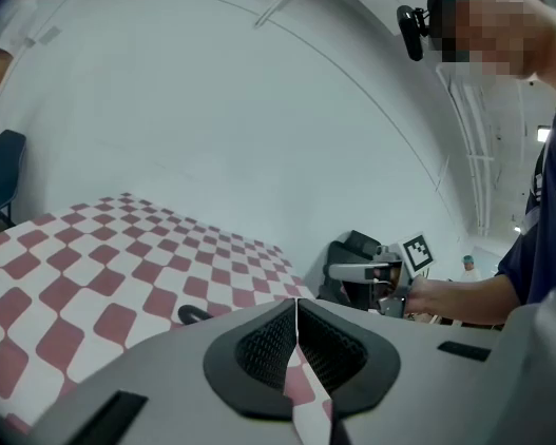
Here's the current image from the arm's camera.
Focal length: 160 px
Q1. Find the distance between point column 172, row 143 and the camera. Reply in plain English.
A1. Looks like 737 millimeters.

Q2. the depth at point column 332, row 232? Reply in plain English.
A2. I'd estimate 1160 millimeters.

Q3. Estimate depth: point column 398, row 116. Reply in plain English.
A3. 1037 millimeters or so.

